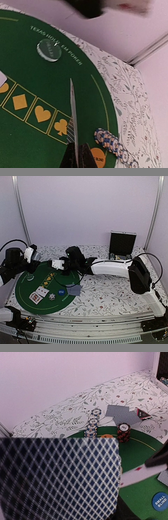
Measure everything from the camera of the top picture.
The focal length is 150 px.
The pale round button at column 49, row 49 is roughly 6.0 centimetres across.
